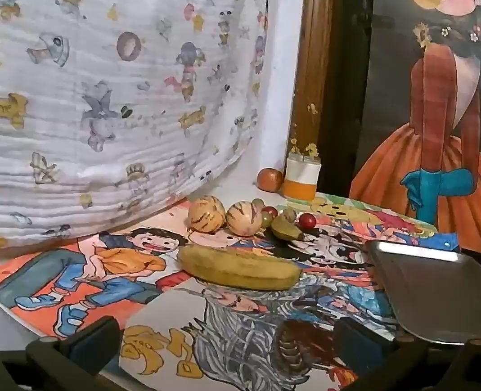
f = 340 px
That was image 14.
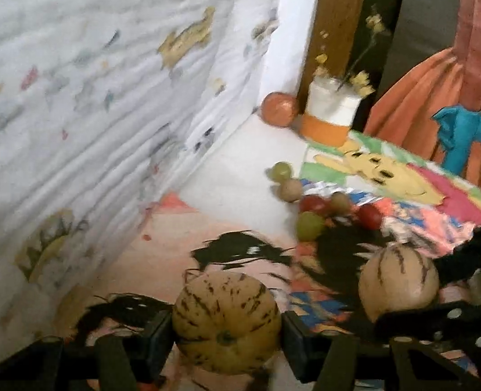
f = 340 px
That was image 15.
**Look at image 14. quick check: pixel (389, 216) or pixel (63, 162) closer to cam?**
pixel (63, 162)

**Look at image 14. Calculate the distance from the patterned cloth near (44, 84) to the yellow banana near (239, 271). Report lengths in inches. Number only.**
10.1

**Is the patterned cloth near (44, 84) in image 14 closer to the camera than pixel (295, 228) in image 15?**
Yes.

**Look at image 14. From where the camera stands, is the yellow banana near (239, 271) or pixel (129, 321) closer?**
pixel (129, 321)

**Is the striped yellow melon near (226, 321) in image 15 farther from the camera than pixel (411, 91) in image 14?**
No.

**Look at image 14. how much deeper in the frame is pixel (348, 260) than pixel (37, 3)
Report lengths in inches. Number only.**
8.9

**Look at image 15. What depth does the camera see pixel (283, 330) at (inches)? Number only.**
5.2

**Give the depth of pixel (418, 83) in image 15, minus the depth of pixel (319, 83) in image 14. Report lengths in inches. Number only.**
-4.4

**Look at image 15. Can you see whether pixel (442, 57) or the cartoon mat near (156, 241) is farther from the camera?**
pixel (442, 57)

